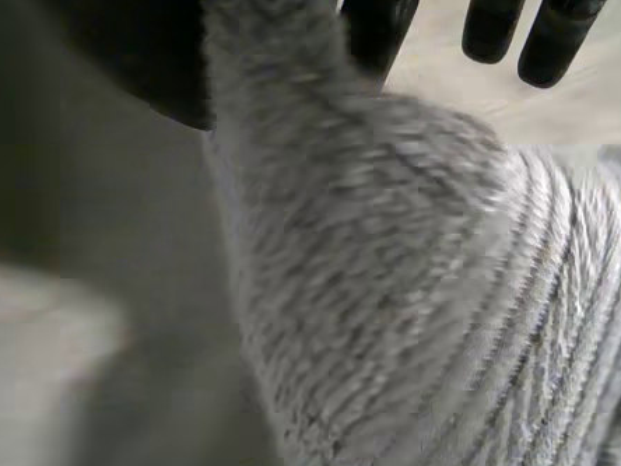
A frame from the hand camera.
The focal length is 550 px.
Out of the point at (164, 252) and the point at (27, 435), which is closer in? The point at (27, 435)
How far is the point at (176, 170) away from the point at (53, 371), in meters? 0.251m
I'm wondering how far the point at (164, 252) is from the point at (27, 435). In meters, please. 0.213m
